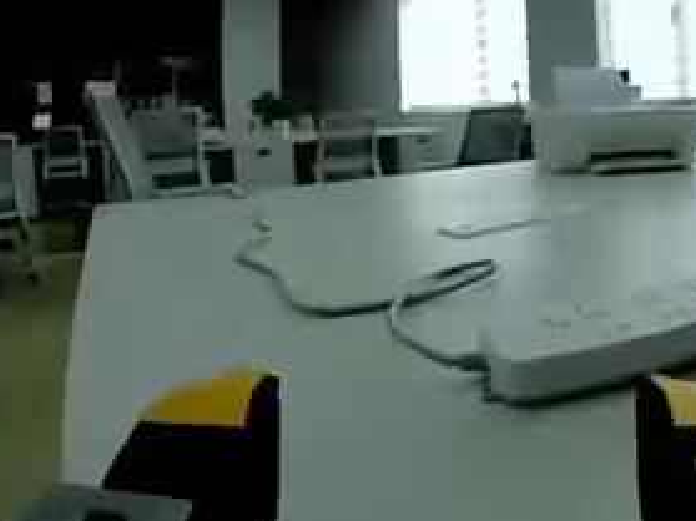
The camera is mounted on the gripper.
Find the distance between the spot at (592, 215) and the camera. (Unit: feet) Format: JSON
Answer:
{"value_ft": 2.3}
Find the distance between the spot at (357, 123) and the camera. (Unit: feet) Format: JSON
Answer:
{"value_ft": 11.3}
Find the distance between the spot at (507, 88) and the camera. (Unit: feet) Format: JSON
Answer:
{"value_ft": 11.8}
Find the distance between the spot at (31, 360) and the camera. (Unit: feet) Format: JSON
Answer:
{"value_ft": 6.2}
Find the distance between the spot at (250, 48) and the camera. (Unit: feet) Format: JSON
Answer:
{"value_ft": 17.8}
